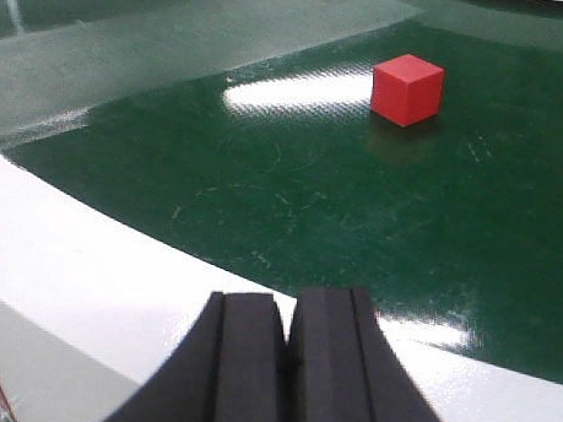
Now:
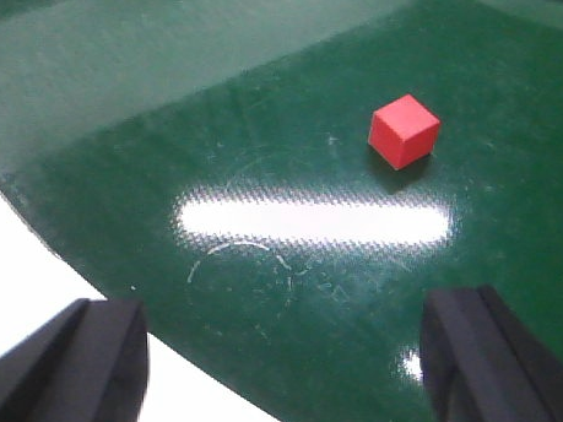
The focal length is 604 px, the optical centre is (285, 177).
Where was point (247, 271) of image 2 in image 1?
[241, 207]
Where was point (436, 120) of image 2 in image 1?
[441, 69]
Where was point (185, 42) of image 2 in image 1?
[178, 50]
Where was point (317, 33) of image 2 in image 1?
[310, 41]
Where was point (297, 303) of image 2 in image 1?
[300, 231]
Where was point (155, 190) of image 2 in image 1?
[140, 149]
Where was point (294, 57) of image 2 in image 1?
[289, 56]
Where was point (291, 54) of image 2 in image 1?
[285, 54]
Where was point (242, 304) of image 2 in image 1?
[236, 234]
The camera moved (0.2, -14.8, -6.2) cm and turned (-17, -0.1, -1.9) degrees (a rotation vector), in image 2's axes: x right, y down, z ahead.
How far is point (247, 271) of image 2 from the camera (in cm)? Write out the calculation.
Match in image 1: (241, 207)
Lens distortion: small
Corrected for the turn = (241, 207) rotated by (17, 0.1, 1.9) degrees = (243, 23)
Shift in y = 23 − 271 = -248 px
Pixels from centre = 23 − 177 = -154 px
Depth = (focal length × move down − pixels from centre × move ahead) ÷ shift = (604 × (-14.8) − (-154) × (-6.2)) ÷ (-248) = (-8939.2 − 954.8) ÷ (-248) = -9894 ÷ (-248) = 39.9 cm
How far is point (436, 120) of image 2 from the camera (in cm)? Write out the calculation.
Match in image 1: (441, 69)
Lens distortion: small
Corrected for the turn = (441, 69) rotated by (17, 0.1, 1.9) degrees = (466, -127)
Shift in y = -127 − 120 = -247 px
Pixels from centre = -127 − 177 = -304 px
Depth = (focal length × move down − pixels from centre × move ahead) ÷ shift = (604 × (-14.8) − (-304) × (-6.2)) ÷ (-247) = (-8939.2 − 1884.8) ÷ (-247) = -10824 ÷ (-247) = 43.8 cm
